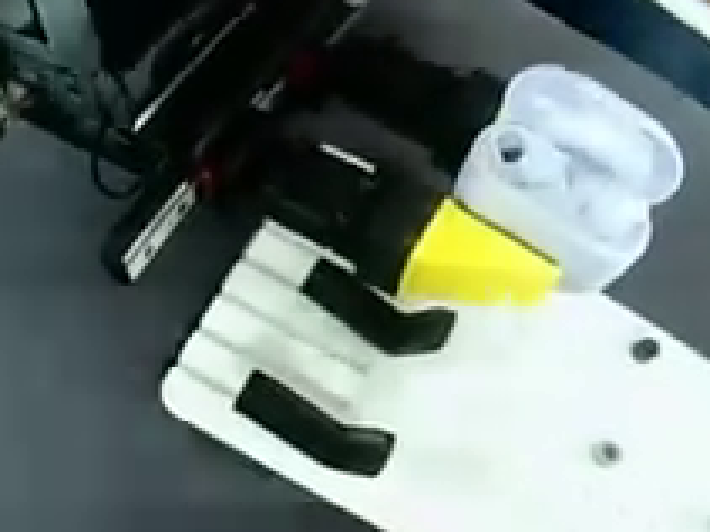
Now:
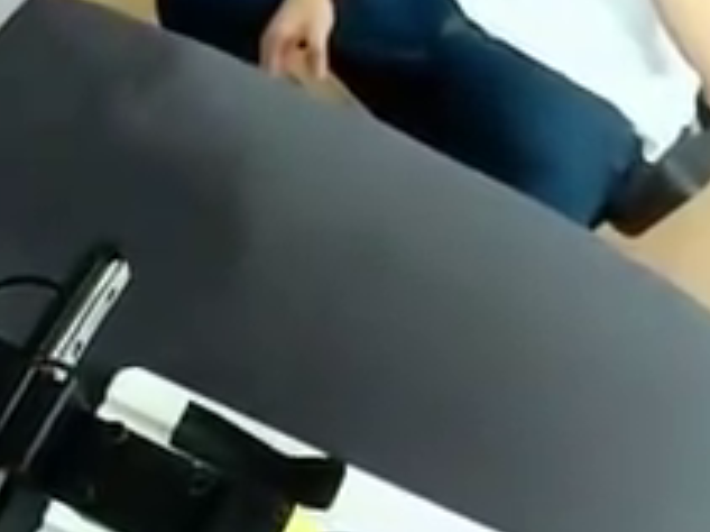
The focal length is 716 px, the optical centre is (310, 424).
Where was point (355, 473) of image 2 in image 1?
hidden
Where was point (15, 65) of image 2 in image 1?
out of view
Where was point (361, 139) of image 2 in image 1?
[507, 10]
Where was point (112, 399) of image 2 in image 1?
hidden
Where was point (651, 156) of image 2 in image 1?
out of view
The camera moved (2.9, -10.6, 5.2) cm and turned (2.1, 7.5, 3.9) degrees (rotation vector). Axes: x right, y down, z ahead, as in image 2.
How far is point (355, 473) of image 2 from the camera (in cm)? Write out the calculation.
Match in image 1: hidden, so can't triangulate
Depth by eye ≈ 30.9 cm
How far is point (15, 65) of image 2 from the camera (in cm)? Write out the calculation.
Match in image 1: out of view, so can't triangulate
Depth by eye ≈ 33.9 cm
